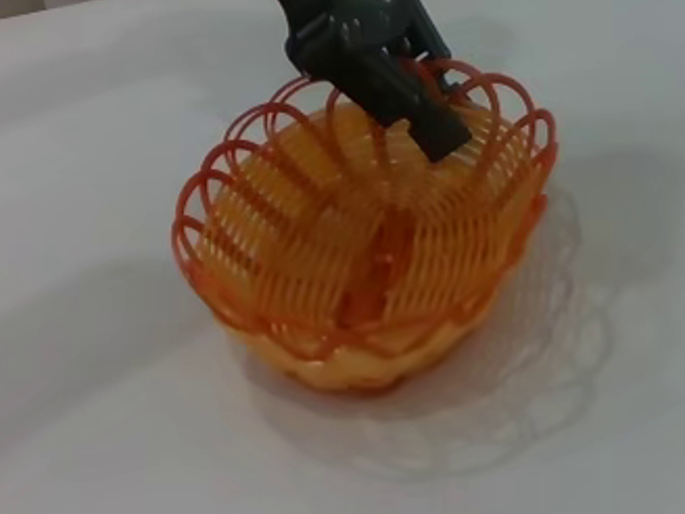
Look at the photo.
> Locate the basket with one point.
(360, 243)
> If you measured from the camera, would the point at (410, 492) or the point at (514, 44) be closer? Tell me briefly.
That would be the point at (410, 492).
